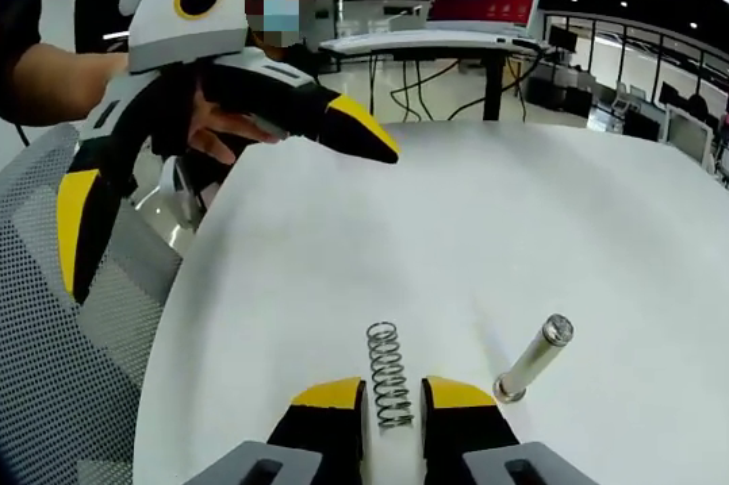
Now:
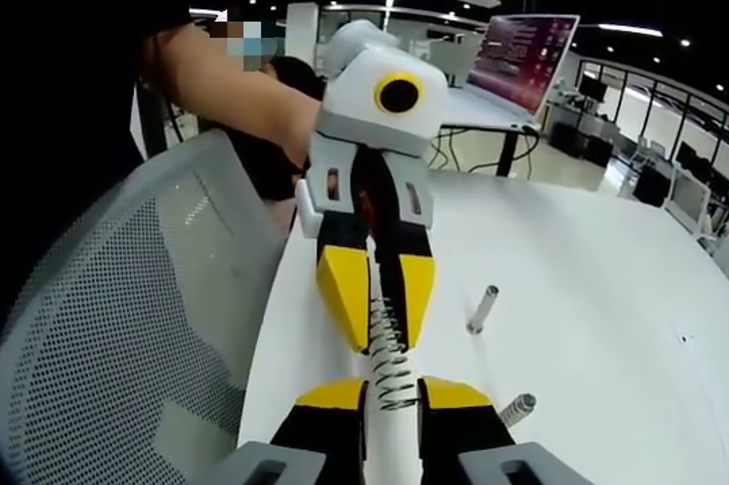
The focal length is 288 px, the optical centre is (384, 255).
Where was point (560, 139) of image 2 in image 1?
[536, 95]
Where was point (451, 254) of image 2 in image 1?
[441, 233]
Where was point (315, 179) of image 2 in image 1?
moved
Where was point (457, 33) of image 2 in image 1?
[415, 5]
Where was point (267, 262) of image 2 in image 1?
[150, 297]
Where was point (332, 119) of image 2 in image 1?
moved
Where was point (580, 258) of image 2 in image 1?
[627, 211]
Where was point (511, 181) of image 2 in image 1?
[504, 124]
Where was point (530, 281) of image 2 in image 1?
[580, 259]
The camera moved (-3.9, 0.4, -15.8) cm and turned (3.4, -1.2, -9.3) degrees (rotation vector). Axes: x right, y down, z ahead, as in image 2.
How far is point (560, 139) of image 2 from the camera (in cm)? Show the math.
Same point in image 1: (536, 95)
Lens distortion: too large to triangulate
Depth ≈ 404.2 cm
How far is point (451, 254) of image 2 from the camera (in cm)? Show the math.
Same point in image 1: (441, 233)
Lens distortion: small
With the camera's turn undone = (441, 233) rotated by (-3.4, 1.2, 9.3) degrees = (449, 260)
Parallax in y = 260 - 254 = 6 px, too small to triangulate
Depth ≈ 36.9 cm
